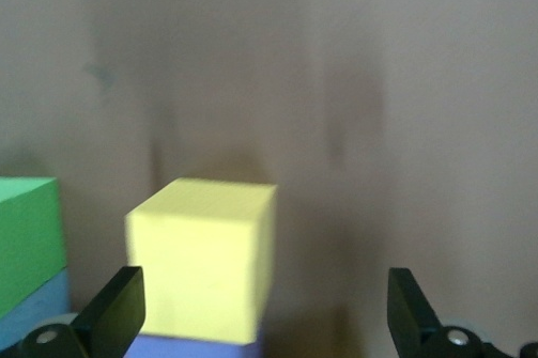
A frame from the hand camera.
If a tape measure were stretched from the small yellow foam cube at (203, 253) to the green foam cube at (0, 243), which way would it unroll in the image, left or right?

left

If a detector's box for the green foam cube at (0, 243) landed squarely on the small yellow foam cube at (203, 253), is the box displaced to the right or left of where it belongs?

right

